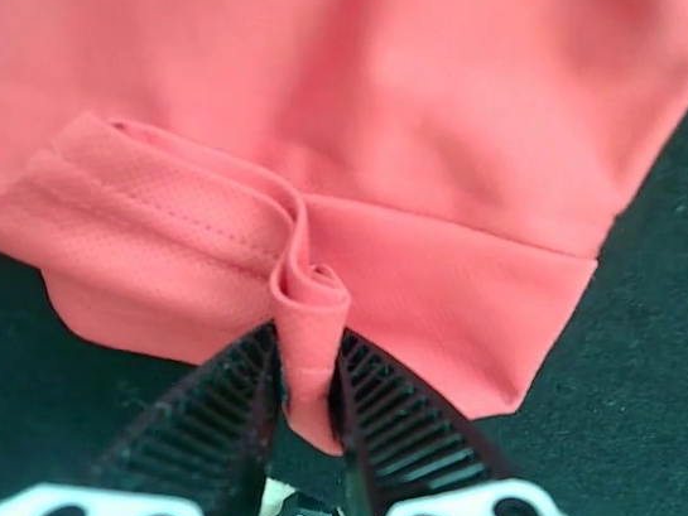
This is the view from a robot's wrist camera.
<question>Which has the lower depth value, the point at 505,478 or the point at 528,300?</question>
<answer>The point at 505,478.</answer>
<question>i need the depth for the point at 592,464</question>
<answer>It's about 7.8 inches away.</answer>
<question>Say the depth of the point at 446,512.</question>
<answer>Depth: 3.1 inches.</answer>
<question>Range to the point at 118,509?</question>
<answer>3.0 inches from the camera.</answer>
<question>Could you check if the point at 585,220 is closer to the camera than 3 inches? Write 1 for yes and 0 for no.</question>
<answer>0</answer>
